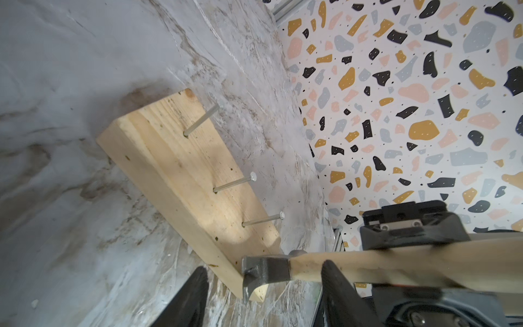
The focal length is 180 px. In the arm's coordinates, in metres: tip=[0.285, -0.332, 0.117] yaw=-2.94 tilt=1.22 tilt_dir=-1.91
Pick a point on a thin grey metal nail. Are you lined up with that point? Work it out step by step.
Thin grey metal nail: pixel (227, 185)
Going straight down, the gripper lands at: (155, 273)
Offset right in the image ≈ 0.014 m
Offset up in the image ≈ 0.060 m
Image right, in the arm's axes = (cos(yaw), sin(yaw)) = (cos(-2.94), sin(-2.94)) = (-0.980, -0.200)
Image up, in the arm's axes = (-sin(yaw), cos(yaw)) = (0.200, -0.980)
Move = offset right * image right + offset up * image up = 0.014 * (-0.980, -0.200) + 0.060 * (0.200, -0.980) = (-0.002, -0.062) m
Target = tip + move = (0.285, -0.332) + (-0.002, -0.062) = (0.283, -0.394) m
Distance to move = sqrt((-0.002)^2 + (-0.062)^2) = 0.062 m
Lined up (within 0.02 m)? 0.062 >= 0.02, so no
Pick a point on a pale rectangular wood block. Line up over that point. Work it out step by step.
Pale rectangular wood block: pixel (175, 166)
Going straight down, the gripper lands at: (155, 273)
Offset right in the image ≈ -0.024 m (as if seen from straight overhead; perspective puts the point's pixel right of the landing spot)
Offset up in the image ≈ 0.068 m
Image right, in the arm's axes = (cos(yaw), sin(yaw)) = (cos(-2.94), sin(-2.94)) = (-0.980, -0.200)
Image up, in the arm's axes = (-sin(yaw), cos(yaw)) = (0.200, -0.980)
Move = offset right * image right + offset up * image up = -0.024 * (-0.980, -0.200) + 0.068 * (0.200, -0.980) = (0.037, -0.062) m
Target = tip + move = (0.285, -0.332) + (0.037, -0.062) = (0.322, -0.394) m
Distance to move = sqrt(0.037^2 + (-0.062)^2) = 0.072 m
Lined up to begin with (within 0.02 m)? 0.072 >= 0.02, so no
